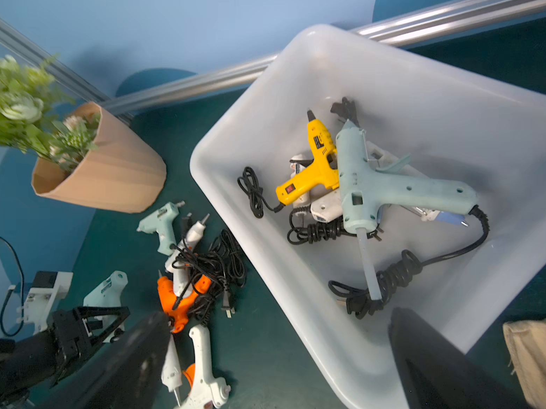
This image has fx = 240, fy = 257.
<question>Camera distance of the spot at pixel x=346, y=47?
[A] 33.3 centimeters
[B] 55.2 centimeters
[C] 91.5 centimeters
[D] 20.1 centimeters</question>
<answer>A</answer>
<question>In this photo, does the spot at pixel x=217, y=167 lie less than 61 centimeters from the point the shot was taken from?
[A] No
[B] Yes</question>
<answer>B</answer>
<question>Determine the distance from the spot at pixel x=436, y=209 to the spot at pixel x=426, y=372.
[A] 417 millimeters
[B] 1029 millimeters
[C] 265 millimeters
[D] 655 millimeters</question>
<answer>C</answer>
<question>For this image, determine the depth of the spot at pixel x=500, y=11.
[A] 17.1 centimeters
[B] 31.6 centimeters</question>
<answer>B</answer>
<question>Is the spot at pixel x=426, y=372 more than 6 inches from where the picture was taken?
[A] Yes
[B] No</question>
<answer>B</answer>
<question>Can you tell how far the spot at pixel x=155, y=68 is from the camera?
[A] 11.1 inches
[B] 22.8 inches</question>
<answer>B</answer>
